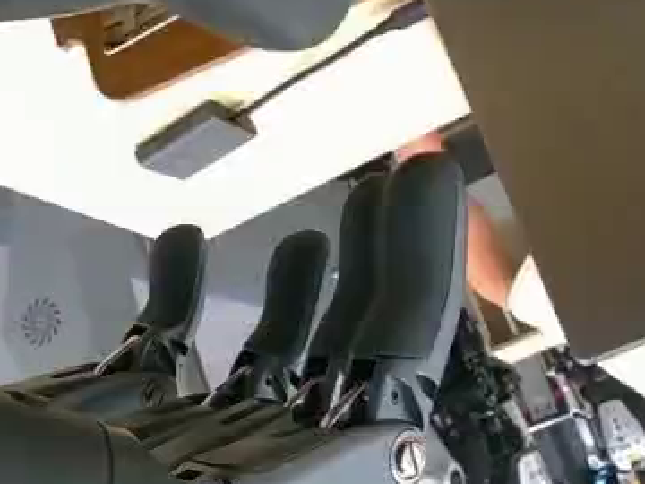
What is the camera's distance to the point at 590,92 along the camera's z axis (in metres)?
0.34

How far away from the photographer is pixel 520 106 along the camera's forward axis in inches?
14.02

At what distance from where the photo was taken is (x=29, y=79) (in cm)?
44.5

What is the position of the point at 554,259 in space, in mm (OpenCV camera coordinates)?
(96, 7, 317)

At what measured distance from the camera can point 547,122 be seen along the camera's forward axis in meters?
0.35

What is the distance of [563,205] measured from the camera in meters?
0.33

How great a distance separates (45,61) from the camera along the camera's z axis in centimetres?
43.5

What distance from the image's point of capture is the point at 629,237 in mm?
307

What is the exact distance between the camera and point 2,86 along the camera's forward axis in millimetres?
441

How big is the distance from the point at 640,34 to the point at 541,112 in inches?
2.19

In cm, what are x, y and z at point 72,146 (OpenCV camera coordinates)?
(-16.4, -6.3, 52.0)

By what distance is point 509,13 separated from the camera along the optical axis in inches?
15.03

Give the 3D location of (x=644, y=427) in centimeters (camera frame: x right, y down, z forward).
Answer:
(179.6, 103.6, 421.0)
